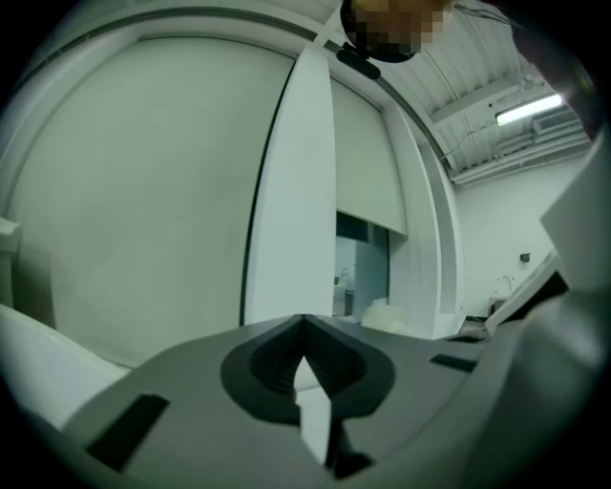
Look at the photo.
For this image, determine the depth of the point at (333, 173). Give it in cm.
The depth is 43.0 cm.
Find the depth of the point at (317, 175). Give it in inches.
About 15.7 in.
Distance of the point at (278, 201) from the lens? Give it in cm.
I'd estimate 33.1 cm.
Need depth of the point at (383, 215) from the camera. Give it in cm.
About 78.4 cm from the camera.
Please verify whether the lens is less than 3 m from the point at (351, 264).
No
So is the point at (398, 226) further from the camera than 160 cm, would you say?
No
